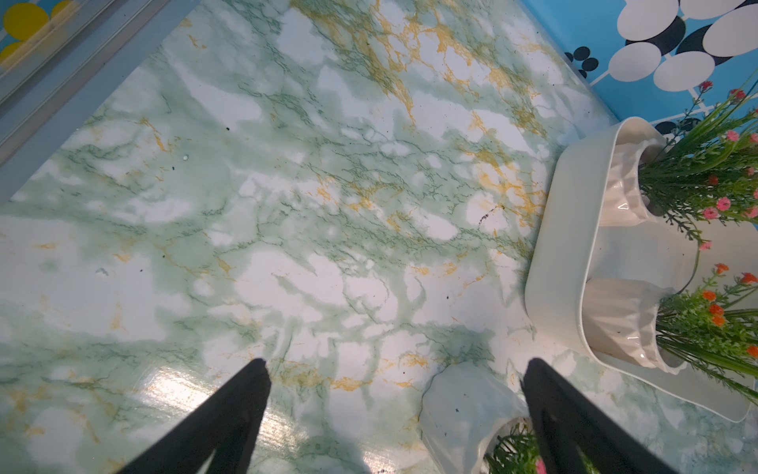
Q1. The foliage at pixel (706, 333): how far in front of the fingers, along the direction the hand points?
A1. 4.3 inches.

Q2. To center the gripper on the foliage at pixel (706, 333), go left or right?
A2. Right.

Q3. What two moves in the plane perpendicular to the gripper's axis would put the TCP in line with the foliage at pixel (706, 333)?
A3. Right 11.3 inches, down 4.1 inches.

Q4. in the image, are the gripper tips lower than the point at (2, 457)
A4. No.

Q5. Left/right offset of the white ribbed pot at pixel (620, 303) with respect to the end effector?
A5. Right 10.0 inches.

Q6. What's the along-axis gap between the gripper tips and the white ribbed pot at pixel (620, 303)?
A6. 6.4 inches.

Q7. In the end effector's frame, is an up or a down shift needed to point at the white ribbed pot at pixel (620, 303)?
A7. Down.

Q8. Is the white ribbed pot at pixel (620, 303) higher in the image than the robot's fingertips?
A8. Yes.

